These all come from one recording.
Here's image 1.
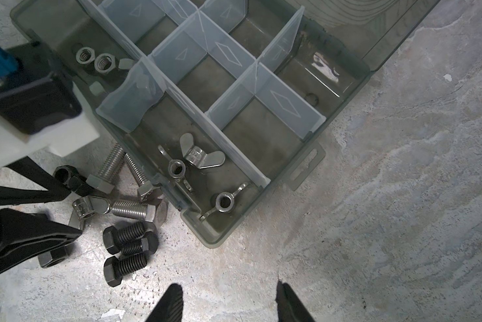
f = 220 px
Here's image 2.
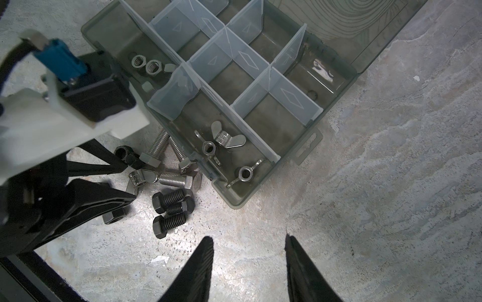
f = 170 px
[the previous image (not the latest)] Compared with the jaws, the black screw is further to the left in the image.
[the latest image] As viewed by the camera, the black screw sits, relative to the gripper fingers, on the left.
